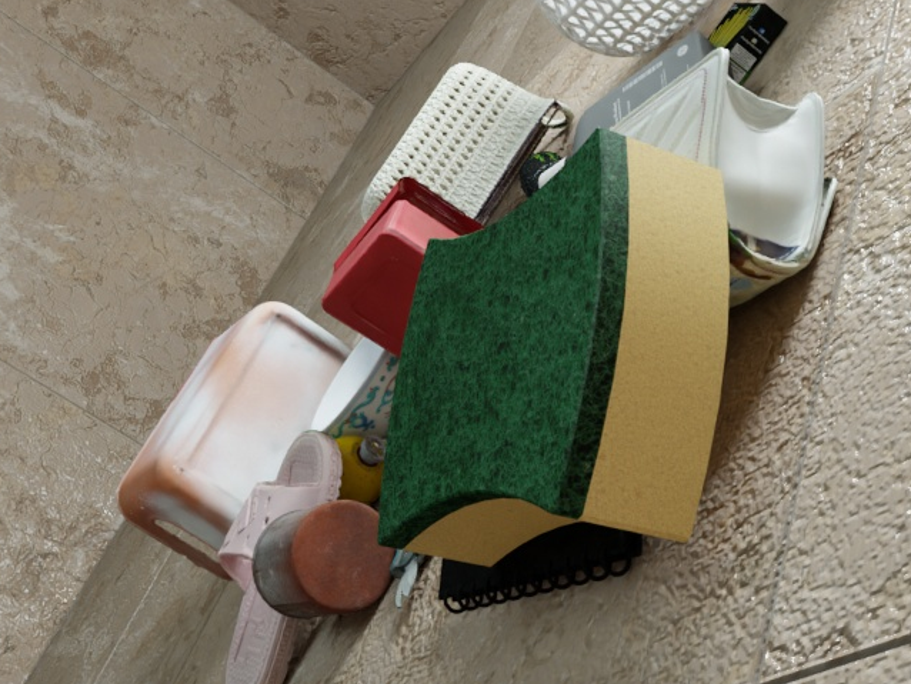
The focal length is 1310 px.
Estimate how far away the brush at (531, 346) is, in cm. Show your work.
Edge pixels: (611, 130), (611, 529)
True size across the view ~ 22.1 cm
Size in pixels = 529 - 130 = 399 px
Depth = focal length * true size / size in pixels = 1310 * 22.1 / 399 = 72.6 cm
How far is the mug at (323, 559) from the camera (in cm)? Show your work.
Edge pixels: (252, 559), (393, 559)
True size across the view ~ 11.4 cm
Size in pixels = 393 - 252 = 141 px
Depth = focal length * true size / size in pixels = 1310 * 11.4 / 141 = 105.9 cm
